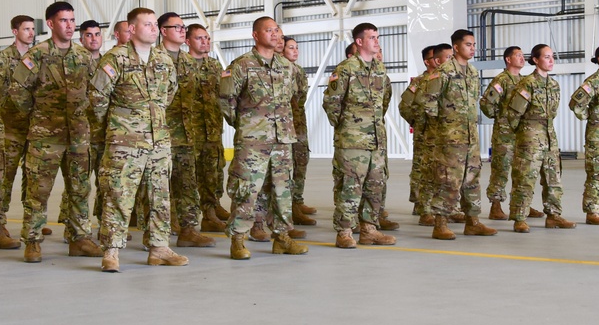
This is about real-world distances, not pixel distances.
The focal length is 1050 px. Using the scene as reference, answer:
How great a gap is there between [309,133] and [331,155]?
147 centimetres

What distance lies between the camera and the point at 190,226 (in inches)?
363

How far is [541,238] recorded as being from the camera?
933cm

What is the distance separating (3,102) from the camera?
8.77 m

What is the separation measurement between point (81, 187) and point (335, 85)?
2234 millimetres

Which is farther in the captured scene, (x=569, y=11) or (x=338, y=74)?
(x=569, y=11)

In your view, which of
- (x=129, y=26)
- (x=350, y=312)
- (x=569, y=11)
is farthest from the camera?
(x=569, y=11)

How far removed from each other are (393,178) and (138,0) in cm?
1631

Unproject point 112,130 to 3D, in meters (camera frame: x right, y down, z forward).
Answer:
(-1.32, -0.23, 7.53)

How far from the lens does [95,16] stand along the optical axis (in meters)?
34.2

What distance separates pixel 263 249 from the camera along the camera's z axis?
8.85 metres

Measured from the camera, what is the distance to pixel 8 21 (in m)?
37.3

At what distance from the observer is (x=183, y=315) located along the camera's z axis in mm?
5952

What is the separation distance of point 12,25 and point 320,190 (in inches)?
298

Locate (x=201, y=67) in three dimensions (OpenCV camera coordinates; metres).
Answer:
(-0.94, -0.91, 10.14)

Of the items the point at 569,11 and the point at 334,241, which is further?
the point at 569,11

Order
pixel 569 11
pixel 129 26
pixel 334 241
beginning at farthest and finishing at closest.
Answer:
pixel 569 11, pixel 334 241, pixel 129 26

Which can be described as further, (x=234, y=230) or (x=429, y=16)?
(x=429, y=16)

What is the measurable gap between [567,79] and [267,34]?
1792 centimetres

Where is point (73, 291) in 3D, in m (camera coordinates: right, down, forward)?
(-1.45, 0.83, 6.90)

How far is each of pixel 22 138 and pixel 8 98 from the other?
39 centimetres

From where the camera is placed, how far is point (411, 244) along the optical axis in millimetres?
9100

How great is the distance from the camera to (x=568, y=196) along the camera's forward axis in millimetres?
13831
